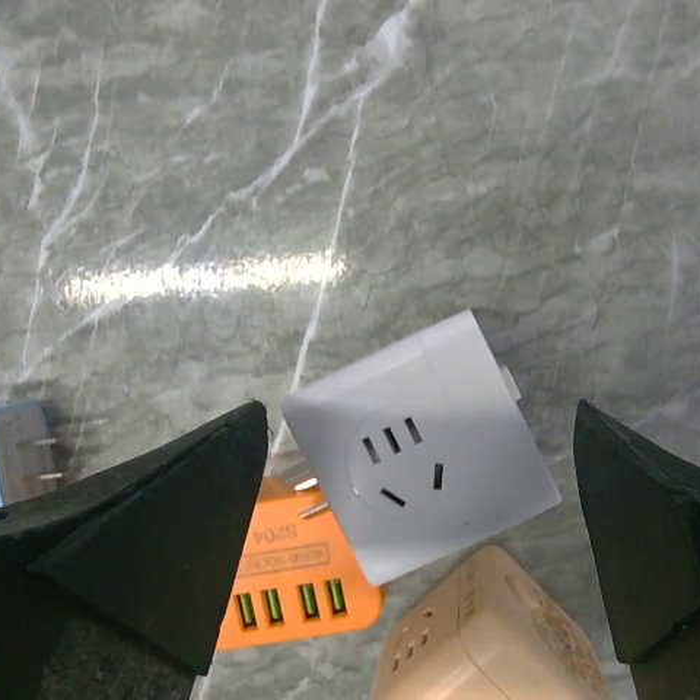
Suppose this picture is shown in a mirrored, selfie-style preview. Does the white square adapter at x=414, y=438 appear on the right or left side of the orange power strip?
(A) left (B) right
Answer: (A)
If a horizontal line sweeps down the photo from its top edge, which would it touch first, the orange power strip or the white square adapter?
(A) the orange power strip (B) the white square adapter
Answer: (B)
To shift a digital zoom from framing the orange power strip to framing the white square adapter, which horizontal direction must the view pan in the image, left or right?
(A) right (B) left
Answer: (A)
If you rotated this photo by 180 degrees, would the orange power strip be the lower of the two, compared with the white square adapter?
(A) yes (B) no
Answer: (B)
